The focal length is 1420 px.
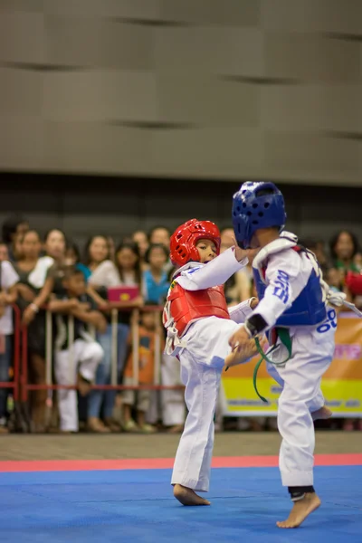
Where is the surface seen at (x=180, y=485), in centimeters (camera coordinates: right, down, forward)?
(0, 105, 699)

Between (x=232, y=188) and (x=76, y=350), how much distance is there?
971cm

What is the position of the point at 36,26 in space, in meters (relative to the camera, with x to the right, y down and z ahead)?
(-2.13, -3.61, 20.91)

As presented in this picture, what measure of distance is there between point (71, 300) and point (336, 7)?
1030 centimetres

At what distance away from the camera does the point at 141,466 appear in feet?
32.6

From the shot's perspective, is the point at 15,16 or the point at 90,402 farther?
the point at 15,16

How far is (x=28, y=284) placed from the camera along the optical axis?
13933mm

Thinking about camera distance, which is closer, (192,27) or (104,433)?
(104,433)

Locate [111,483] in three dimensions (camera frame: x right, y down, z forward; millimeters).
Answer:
(-403, 1236, 8266)

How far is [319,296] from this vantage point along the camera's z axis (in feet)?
20.7

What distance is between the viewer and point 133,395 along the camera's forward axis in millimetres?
14390

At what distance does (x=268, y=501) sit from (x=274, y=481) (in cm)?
137

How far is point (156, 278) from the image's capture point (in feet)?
48.5

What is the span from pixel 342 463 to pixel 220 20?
42.6 ft

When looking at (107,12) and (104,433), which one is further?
(107,12)

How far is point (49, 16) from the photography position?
2102 centimetres

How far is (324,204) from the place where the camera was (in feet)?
80.1

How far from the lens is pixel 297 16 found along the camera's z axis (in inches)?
883

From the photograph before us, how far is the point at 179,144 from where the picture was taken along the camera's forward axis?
2205 centimetres

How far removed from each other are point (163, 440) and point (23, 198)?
32.7 feet

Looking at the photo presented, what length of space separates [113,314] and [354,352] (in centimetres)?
267
